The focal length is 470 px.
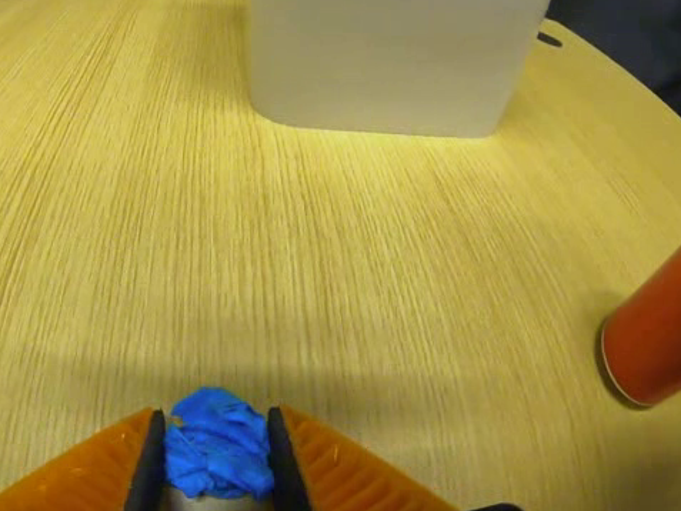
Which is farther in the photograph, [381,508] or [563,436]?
[563,436]

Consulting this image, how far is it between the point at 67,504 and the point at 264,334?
0.103 metres

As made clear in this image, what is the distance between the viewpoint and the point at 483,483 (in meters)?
0.146

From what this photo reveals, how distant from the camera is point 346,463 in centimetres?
10.5

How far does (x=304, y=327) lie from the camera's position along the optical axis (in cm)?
17.3

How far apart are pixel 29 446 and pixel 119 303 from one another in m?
0.072

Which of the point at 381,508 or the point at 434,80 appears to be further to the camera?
the point at 434,80

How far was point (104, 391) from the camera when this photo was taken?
13.7cm

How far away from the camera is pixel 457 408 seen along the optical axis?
164 millimetres

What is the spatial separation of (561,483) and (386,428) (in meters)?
0.086

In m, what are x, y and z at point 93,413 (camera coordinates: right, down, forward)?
(-0.080, 0.064, 0.131)

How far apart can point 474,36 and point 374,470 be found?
24.0 centimetres

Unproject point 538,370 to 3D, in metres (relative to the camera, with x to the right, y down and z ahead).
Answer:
(0.090, 0.056, 0.183)

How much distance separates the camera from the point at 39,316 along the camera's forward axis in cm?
14.7

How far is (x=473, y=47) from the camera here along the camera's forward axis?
0.230 metres

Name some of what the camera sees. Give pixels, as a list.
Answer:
- blue crumpled paper (217, 444)

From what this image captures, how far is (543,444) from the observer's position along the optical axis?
0.161 metres

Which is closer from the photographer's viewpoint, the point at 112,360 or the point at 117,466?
the point at 117,466
